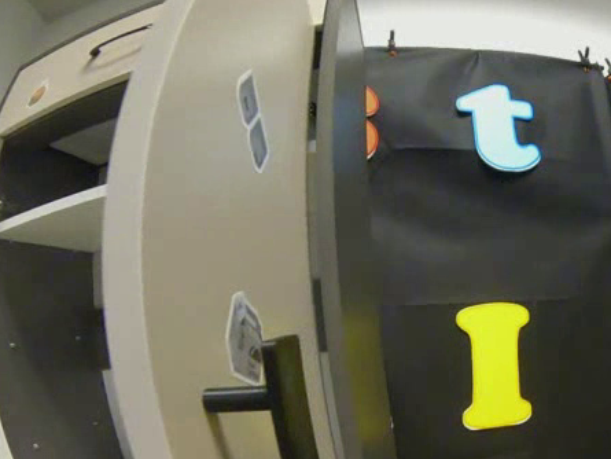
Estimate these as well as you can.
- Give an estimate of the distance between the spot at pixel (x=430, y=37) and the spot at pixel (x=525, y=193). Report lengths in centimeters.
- The direct distance between the spot at pixel (x=430, y=37) and the spot at pixel (x=525, y=193) works out to 60.8 centimeters.
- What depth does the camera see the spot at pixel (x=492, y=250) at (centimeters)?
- From the lens, the spot at pixel (x=492, y=250) is about 94.2 centimeters away.
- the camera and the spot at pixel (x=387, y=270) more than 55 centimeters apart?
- Yes.
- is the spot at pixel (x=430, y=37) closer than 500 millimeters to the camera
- No.
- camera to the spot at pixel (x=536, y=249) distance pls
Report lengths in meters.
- The spot at pixel (x=536, y=249) is at a depth of 0.935 meters.
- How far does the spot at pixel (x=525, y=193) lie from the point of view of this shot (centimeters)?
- In this image, the depth of the spot at pixel (x=525, y=193) is roughly 97.6 centimeters.
